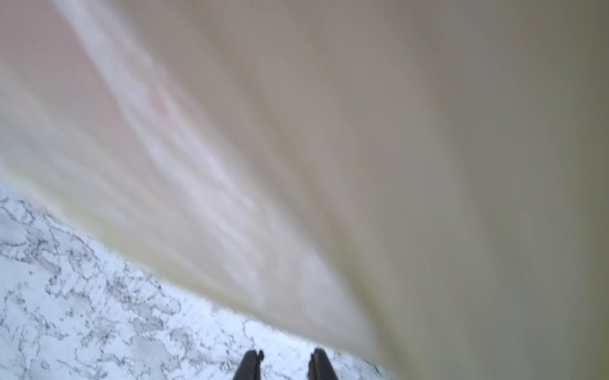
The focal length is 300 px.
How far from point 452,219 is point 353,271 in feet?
0.15

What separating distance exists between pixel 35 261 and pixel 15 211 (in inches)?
1.01

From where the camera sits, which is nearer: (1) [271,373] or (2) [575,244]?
(2) [575,244]

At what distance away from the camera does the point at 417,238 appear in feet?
0.43

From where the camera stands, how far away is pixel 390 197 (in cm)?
12.7

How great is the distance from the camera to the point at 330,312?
14.1 centimetres

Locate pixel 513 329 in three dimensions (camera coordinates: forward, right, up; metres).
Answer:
(0.136, 0.089, -0.056)

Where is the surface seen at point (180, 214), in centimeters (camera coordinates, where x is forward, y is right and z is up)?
(13.6, -5.8, -1.1)

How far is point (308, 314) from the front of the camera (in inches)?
5.59

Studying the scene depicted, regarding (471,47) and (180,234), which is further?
(180,234)

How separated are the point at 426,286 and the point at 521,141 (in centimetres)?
6.4

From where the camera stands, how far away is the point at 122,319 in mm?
151

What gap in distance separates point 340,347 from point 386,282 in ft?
0.13

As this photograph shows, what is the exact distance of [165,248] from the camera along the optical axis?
14.0cm

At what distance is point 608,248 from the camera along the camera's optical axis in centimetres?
12.6

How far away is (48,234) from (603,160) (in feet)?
0.79

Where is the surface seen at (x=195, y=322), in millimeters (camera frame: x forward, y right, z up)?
(147, -56, -62)

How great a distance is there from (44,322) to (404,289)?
19.1 cm

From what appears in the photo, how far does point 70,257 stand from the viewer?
145 millimetres

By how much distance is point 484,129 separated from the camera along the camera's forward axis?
0.391ft
